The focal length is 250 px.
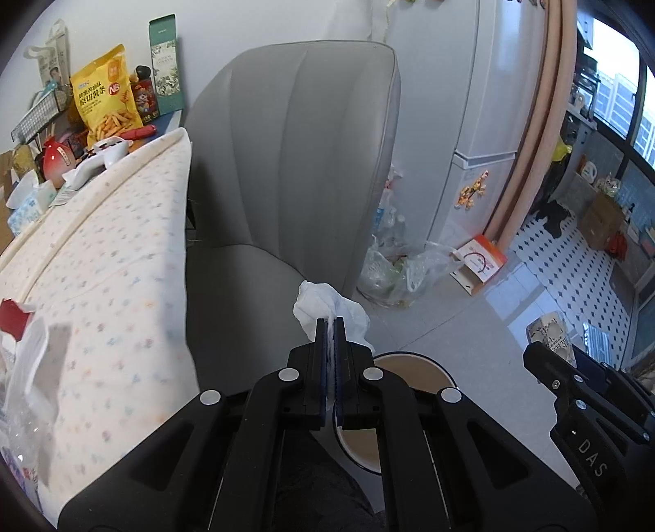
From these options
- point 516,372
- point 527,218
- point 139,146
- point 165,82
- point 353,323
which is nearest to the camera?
point 353,323

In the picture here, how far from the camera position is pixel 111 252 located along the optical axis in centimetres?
18.8

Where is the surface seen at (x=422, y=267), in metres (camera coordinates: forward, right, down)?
(0.832, 0.329, 0.016)

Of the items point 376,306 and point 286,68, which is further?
point 376,306

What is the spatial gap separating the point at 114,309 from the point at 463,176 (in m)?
0.89

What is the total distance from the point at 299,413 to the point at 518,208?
1257mm

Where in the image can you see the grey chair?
(294,163)

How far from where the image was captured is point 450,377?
16.14 inches

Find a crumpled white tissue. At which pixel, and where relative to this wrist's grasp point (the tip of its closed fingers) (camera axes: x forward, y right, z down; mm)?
(323, 303), offset (14, -2, -11)

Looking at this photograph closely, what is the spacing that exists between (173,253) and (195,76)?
795 mm

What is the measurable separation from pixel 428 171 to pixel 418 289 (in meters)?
0.44

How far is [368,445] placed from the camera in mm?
511

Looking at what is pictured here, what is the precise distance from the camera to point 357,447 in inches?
20.09

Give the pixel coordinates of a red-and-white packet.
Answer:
(14, 319)

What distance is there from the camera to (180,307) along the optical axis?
0.18 meters

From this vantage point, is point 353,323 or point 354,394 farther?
point 353,323

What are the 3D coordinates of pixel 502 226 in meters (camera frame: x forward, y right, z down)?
(1.052, 0.891, -0.180)

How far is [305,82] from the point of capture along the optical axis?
34.6cm

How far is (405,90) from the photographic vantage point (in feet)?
2.36

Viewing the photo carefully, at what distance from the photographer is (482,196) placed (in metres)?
0.86
